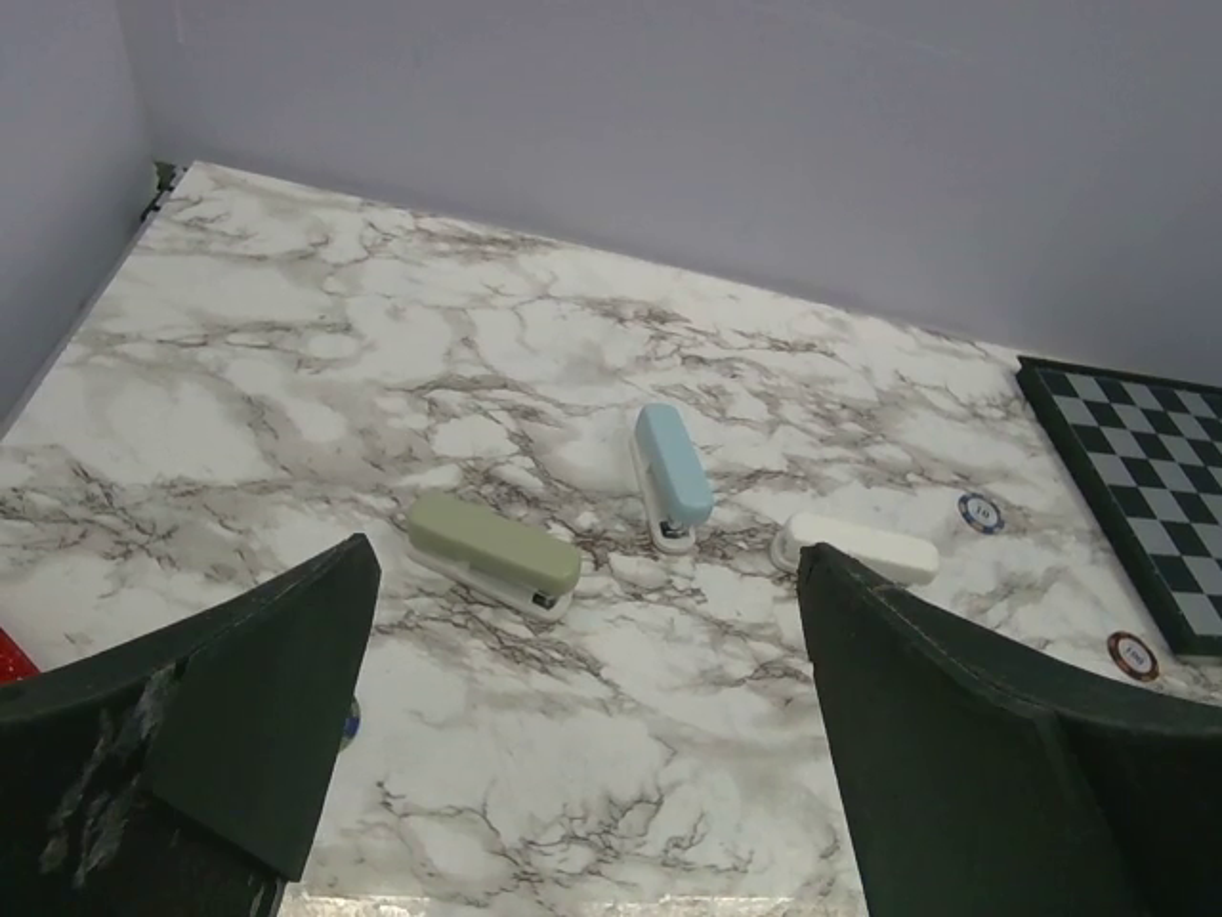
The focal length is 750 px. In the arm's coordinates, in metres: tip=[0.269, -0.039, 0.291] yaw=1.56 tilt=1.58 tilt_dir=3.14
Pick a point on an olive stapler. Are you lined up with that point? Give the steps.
Olive stapler: at (493, 556)
Going straight down, the gripper lands at: (451, 876)
Gap right in the picture ≈ -0.003 m
Gap up in the picture ≈ 0.156 m
Picture right, in the arm's axes = (cos(yaw), sin(yaw)) = (cos(1.56), sin(1.56)) = (0.011, 1.000)
Picture up, in the arm's axes = (-sin(yaw), cos(yaw)) = (-1.000, 0.011)
Move = gap right · picture right + gap up · picture up = -0.003 · (0.011, 1.000) + 0.156 · (-1.000, 0.011) = (-0.156, -0.001) m
Goal = tip + move = (0.269, -0.039) + (-0.156, -0.001) = (0.113, -0.040) m
Length of the move = √((-0.156)² + (-0.001)²) = 0.156 m
Lined up (within 0.02 m)? 0.156 ≥ 0.02, so no
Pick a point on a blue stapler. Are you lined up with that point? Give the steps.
Blue stapler: at (671, 476)
Going straight down, the gripper lands at: (451, 876)
Gap right in the picture ≈ 0.103 m
Gap up in the picture ≈ 0.229 m
Picture right, in the arm's axes = (cos(yaw), sin(yaw)) = (cos(1.56), sin(1.56)) = (0.011, 1.000)
Picture up, in the arm's axes = (-sin(yaw), cos(yaw)) = (-1.000, 0.011)
Move = gap right · picture right + gap up · picture up = 0.103 · (0.011, 1.000) + 0.229 · (-1.000, 0.011) = (-0.228, 0.106) m
Goal = tip + move = (0.269, -0.039) + (-0.228, 0.106) = (0.041, 0.067) m
Length of the move = √((-0.228)² + 0.106²) = 0.251 m
Lined up (within 0.02 m)? 0.251 ≥ 0.02, so no
